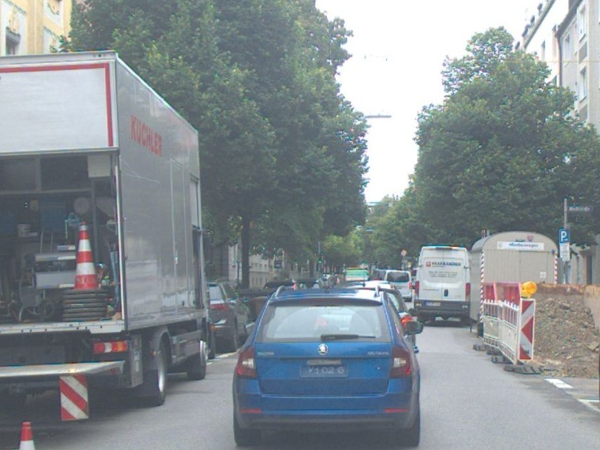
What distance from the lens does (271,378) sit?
9.98 m

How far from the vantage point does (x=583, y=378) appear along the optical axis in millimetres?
18959

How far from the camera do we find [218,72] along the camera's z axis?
29.8m

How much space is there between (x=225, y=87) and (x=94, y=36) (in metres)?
4.65

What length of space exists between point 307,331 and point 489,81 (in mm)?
36367

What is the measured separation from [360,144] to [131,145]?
31036 millimetres

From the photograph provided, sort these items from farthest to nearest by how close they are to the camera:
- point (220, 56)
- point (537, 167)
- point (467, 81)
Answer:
point (467, 81)
point (537, 167)
point (220, 56)

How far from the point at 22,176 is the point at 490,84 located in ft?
112

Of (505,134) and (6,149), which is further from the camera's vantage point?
(505,134)

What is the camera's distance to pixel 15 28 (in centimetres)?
3119

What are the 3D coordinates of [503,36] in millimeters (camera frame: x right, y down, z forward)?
(8638, -7595, 48717)

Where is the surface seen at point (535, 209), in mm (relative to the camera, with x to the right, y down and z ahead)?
(9388, -586, 45422)

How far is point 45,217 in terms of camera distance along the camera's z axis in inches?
588

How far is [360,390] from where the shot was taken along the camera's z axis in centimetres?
984

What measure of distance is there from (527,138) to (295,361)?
124ft

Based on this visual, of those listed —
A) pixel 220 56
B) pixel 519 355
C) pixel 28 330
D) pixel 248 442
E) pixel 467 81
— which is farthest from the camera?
pixel 467 81

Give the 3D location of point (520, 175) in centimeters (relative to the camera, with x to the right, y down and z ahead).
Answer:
(851, -182, 4428)

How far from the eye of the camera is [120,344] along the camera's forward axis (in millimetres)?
12826

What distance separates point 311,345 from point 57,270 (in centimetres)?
596

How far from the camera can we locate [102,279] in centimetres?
1295

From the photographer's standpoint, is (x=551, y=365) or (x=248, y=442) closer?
(x=248, y=442)

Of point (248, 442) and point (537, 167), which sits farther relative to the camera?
point (537, 167)

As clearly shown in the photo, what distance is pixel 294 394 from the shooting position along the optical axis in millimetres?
9854
